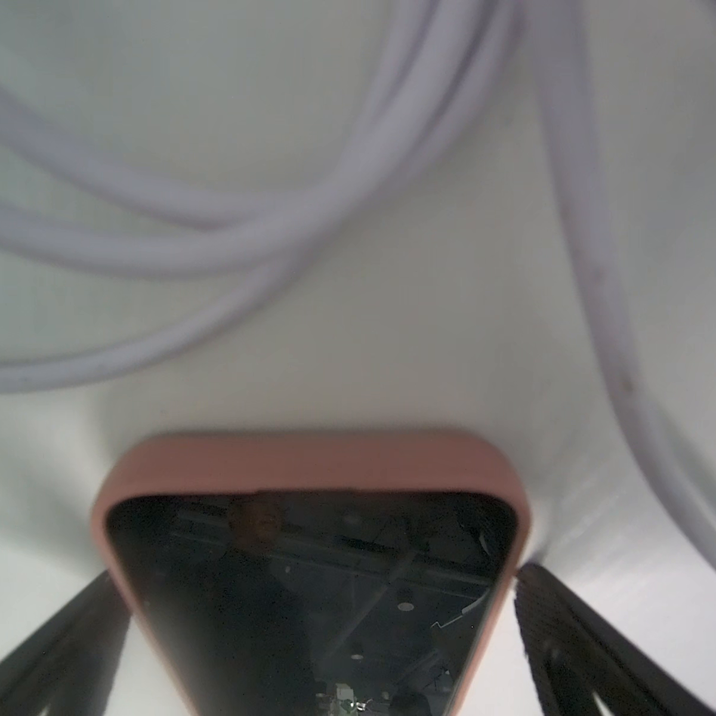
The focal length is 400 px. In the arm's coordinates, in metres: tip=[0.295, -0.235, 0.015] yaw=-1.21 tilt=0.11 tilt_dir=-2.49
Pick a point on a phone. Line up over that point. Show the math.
Phone: at (312, 560)
Going straight down, the gripper lands at: (322, 582)
Offset right in the image ≈ -0.002 m
Offset up in the image ≈ 0.022 m
Image right, in the arm's axes = (cos(yaw), sin(yaw)) = (cos(-1.21), sin(-1.21)) = (0.353, -0.936)
Image up, in the arm's axes = (-sin(yaw), cos(yaw)) = (0.936, 0.353)
Move = offset right × image right + offset up × image up = -0.002 × (0.353, -0.936) + 0.022 × (0.936, 0.353) = (0.020, 0.010) m
New position = tip + move = (0.295, -0.235) + (0.020, 0.010) = (0.315, -0.225) m
Length of the move = √(0.020² + 0.010²) = 0.022 m
Lined up to begin with (within 0.02 m)? 0.022 ≥ 0.02, so no
